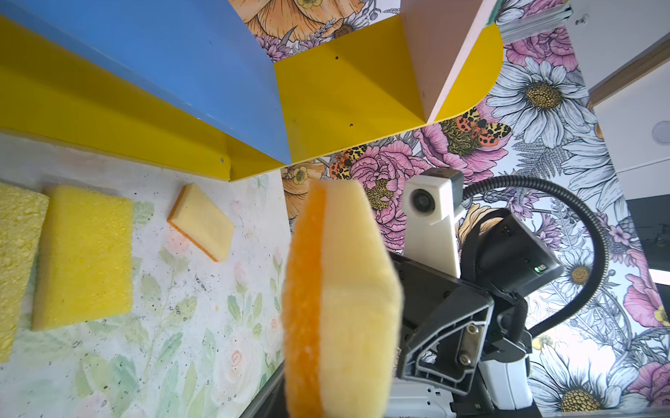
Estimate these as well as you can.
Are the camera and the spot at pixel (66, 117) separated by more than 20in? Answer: Nope.
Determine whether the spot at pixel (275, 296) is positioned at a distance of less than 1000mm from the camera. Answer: Yep.
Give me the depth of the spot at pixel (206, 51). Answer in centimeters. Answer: 26.4cm.
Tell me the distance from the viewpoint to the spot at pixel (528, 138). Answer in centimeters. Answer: 75.6cm.
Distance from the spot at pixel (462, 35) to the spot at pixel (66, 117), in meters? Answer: 0.388m.
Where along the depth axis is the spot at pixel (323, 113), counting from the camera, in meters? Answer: 0.473m.
